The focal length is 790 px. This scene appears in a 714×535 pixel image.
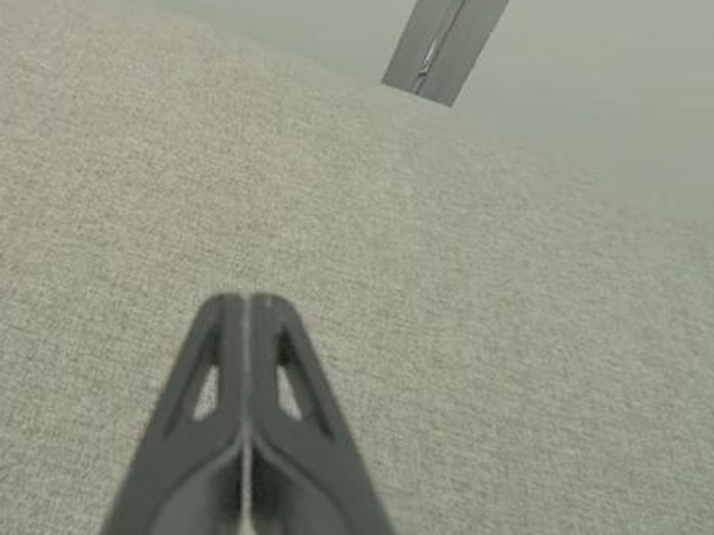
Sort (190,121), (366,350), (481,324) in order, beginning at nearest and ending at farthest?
1. (366,350)
2. (481,324)
3. (190,121)

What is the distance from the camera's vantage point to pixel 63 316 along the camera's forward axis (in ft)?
0.712

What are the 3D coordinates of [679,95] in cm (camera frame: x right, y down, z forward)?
(30.8, -16.7, 82.3)

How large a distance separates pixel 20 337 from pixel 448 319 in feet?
0.487

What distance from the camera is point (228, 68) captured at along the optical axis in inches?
15.45

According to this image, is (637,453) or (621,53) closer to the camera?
(637,453)

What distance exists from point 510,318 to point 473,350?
0.031 m

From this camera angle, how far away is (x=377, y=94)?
0.447 m

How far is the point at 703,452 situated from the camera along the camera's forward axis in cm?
28.7

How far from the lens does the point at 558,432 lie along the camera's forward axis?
0.867 feet

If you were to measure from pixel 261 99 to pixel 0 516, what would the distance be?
9.91 inches

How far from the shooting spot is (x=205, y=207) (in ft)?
0.927

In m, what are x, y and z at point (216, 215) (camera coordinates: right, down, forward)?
(-0.051, -0.019, 0.282)

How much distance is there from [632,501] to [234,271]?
14.2cm

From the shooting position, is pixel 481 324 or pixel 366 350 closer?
pixel 366 350

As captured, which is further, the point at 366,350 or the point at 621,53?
the point at 621,53

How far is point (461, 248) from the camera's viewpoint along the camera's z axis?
329 mm

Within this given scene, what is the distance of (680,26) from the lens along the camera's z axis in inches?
30.77

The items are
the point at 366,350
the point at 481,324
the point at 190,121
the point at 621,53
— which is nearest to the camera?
the point at 366,350

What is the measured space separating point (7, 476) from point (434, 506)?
4.52 inches

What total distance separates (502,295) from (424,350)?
5.8 cm

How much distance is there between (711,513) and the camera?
0.265m

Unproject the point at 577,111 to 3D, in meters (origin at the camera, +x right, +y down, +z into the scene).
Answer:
(0.215, -0.155, 0.826)
